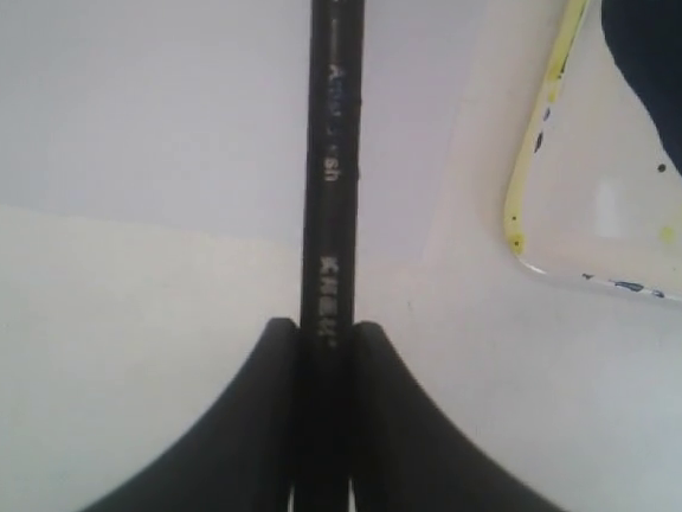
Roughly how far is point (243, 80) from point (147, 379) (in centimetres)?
13.3

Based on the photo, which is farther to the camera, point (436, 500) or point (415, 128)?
point (415, 128)

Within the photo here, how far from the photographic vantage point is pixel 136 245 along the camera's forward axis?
9.31 inches

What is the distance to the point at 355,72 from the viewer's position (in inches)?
4.21

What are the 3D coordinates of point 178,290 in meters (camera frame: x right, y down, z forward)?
(-0.068, 0.015, 0.243)

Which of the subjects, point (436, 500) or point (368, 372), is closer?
point (436, 500)

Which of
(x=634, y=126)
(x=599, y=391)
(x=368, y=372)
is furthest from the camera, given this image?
(x=599, y=391)

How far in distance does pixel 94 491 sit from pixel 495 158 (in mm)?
228

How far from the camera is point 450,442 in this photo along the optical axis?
80 mm

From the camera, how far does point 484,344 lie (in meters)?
0.264

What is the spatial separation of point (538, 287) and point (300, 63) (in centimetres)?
13.9

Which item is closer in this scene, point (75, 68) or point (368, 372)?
point (368, 372)

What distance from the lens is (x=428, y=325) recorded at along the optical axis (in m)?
0.259

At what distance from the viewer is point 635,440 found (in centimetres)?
28.7

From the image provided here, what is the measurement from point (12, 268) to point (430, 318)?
174mm

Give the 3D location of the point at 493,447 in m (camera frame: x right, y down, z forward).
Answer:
(0.071, 0.090, 0.280)

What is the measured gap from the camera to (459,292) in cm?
25.6

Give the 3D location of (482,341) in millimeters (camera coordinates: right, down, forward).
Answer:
(63, 38, 264)

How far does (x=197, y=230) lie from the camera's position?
237 mm

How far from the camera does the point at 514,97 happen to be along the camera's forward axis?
23.3 centimetres

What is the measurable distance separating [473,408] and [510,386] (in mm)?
20

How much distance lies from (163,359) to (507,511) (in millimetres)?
209

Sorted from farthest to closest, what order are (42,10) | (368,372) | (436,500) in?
(42,10)
(368,372)
(436,500)
